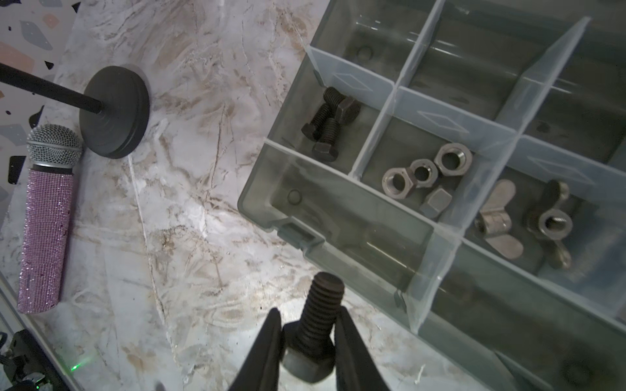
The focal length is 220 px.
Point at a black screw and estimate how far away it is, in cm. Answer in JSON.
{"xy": [311, 129], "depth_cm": 19.7}
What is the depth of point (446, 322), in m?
0.176
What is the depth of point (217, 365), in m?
0.239
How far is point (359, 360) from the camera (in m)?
0.066
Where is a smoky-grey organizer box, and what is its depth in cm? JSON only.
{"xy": [505, 80], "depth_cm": 16.9}
